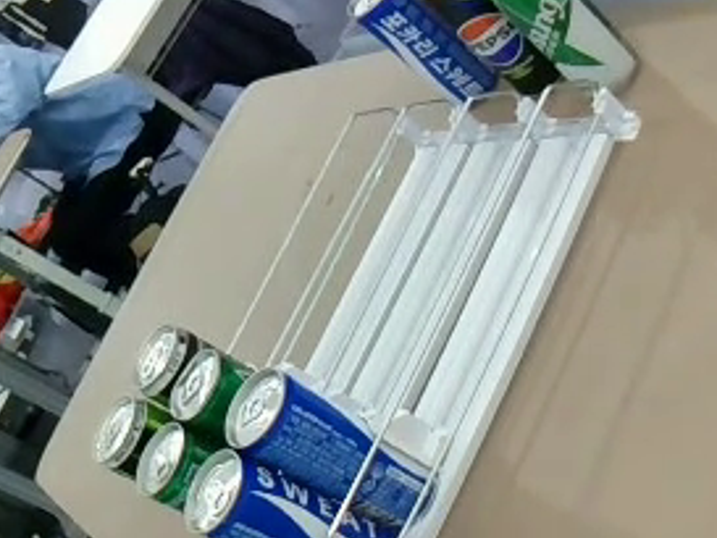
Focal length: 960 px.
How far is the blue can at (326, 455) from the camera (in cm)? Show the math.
Physical span ≈ 4.8 cm
Endpoints: (310, 485), (350, 415)
Span in pixels = √((350 − 310)² + (485 − 415)²) = 81 px
Distance from the camera = focal length × physical span / span in pixels = 960 × 4.8 / 81 = 56.9 cm
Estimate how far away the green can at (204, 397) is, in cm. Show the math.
Physical span ≈ 5.3 cm
Endpoints: (191, 429), (224, 354)
Span in pixels = √((224 − 191)² + (429 − 354)²) = 82 px
Distance from the camera = focal length × physical span / span in pixels = 960 × 5.3 / 82 = 62.0 cm
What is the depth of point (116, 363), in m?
1.150
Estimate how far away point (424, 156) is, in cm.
79.5
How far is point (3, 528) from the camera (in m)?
3.001
